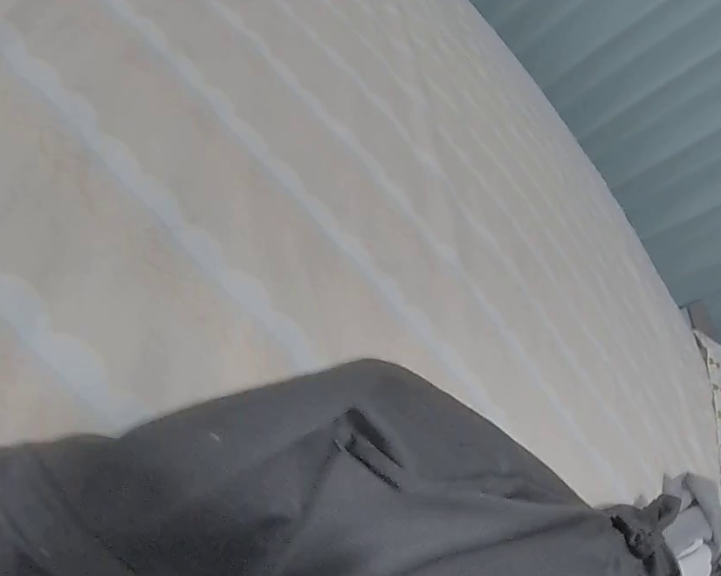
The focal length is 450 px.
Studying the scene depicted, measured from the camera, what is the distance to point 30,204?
0.147m

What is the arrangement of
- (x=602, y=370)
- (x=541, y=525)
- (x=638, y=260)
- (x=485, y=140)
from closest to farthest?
(x=541, y=525) < (x=602, y=370) < (x=485, y=140) < (x=638, y=260)

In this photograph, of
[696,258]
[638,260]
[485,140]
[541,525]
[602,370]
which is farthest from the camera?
[696,258]

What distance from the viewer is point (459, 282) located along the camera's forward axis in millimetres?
317

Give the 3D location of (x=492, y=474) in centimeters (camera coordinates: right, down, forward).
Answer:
(7.6, 10.2, 23.4)

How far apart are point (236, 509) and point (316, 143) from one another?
0.217 metres

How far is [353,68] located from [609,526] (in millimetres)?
425

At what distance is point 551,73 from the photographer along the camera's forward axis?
1197 mm

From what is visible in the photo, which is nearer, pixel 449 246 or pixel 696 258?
pixel 449 246

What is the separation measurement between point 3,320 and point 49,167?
0.225ft

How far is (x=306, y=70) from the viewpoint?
316 millimetres

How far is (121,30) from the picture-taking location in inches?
8.56

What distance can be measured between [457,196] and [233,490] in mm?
305

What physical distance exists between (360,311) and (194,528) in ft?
0.451

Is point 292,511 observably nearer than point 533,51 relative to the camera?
Yes

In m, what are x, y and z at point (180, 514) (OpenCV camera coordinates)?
(-0.060, 0.072, 0.129)

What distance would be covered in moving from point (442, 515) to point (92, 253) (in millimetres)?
191

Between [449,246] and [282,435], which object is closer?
[282,435]

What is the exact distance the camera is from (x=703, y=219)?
48.46 inches

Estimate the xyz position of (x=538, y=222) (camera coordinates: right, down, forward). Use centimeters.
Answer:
(19.9, -7.9, 50.0)

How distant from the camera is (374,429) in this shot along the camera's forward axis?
0.192 meters

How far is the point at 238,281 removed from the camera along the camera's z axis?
19.4cm

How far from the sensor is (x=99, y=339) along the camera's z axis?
0.468ft
